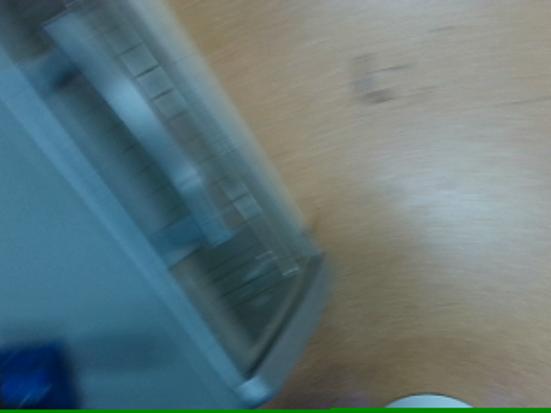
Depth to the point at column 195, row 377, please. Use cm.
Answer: 29.5 cm.
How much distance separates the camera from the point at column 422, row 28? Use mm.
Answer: 460 mm.
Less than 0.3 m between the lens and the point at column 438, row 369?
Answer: No.
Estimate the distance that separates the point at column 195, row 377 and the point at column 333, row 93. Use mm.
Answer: 290 mm.
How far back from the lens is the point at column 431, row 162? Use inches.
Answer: 19.1 in.
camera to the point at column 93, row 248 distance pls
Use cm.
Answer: 28.3 cm.
